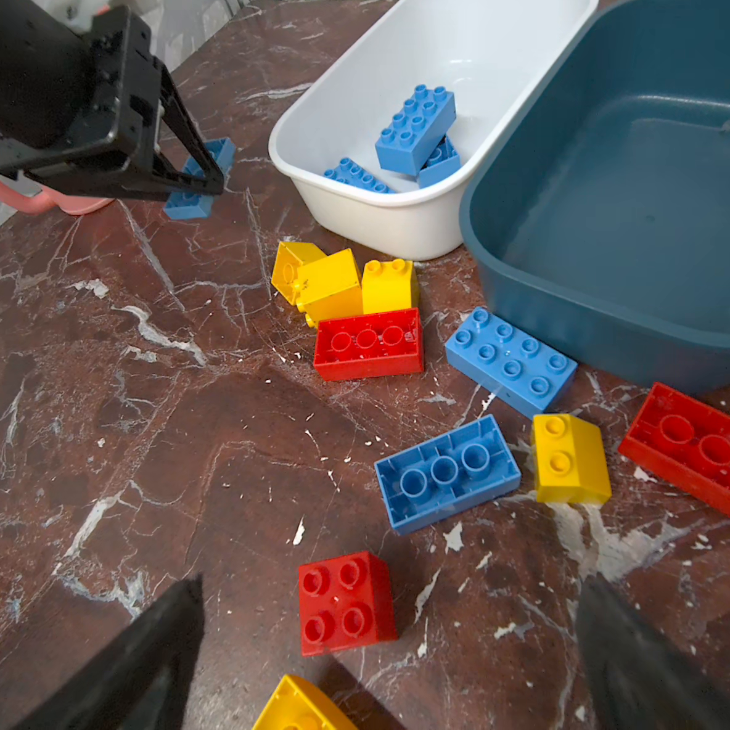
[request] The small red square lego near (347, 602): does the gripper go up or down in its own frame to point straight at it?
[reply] Down
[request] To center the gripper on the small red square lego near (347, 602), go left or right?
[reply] Left
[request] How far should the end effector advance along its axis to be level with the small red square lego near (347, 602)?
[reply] 0.048 metres
